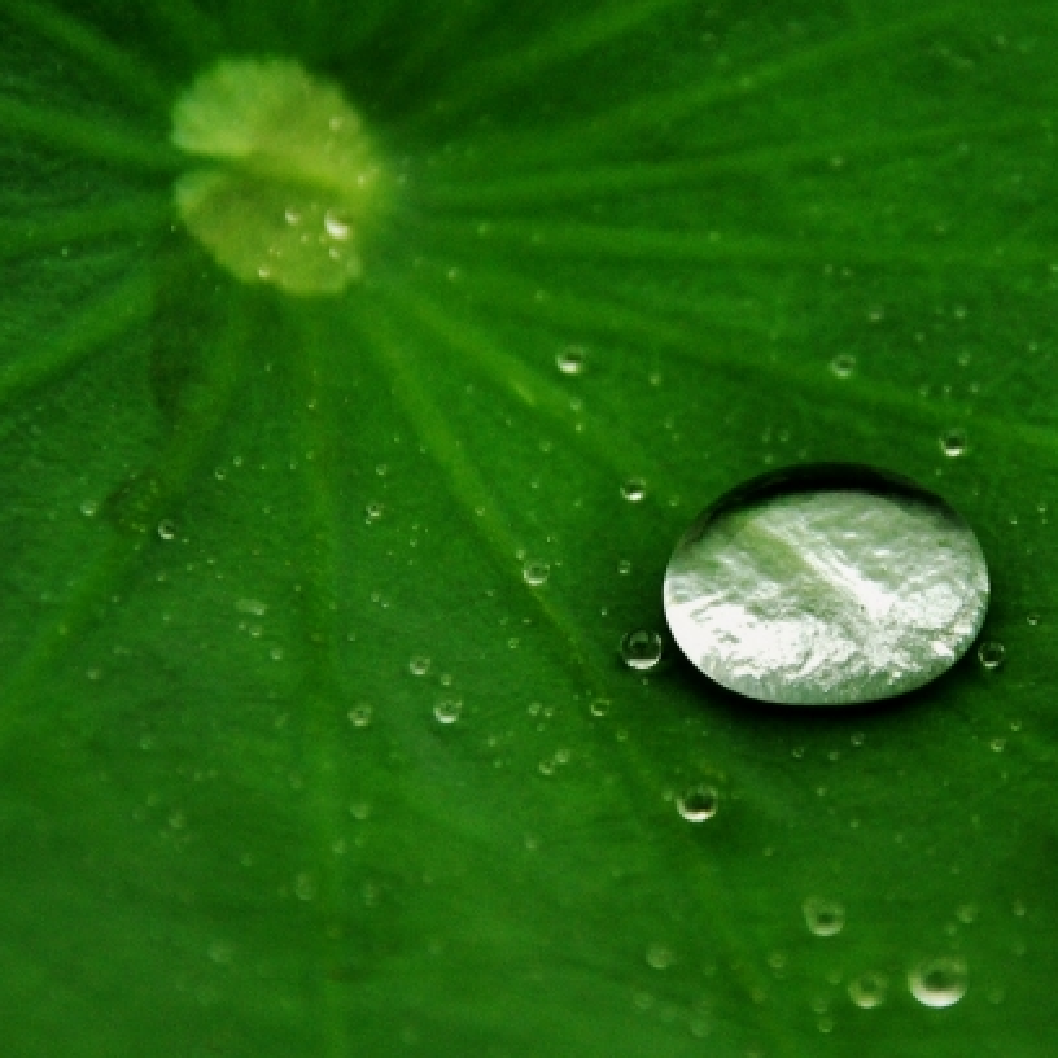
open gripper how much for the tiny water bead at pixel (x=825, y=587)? About 1.3cm.
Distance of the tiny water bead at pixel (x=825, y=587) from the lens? About 10.3cm.
